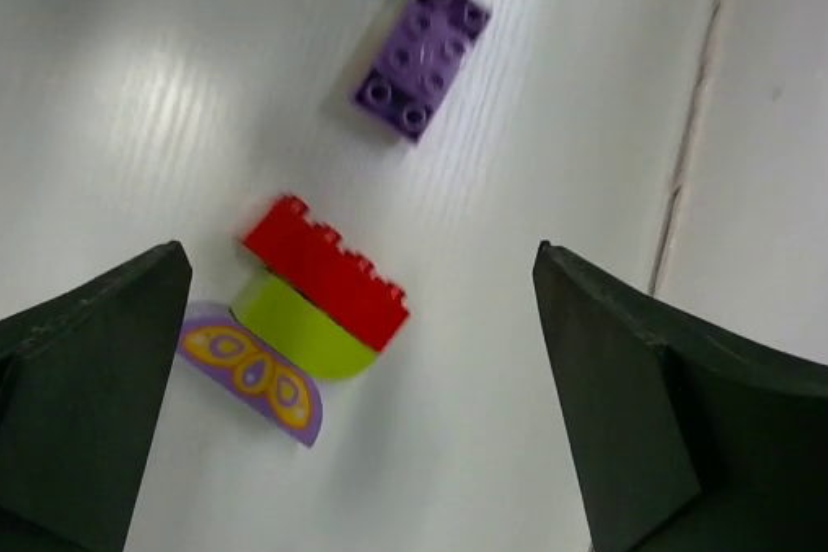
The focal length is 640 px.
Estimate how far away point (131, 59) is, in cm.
22.8
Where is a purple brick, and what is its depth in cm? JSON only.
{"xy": [405, 88], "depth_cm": 24.0}
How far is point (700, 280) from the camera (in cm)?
29.9
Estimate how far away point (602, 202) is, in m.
0.287
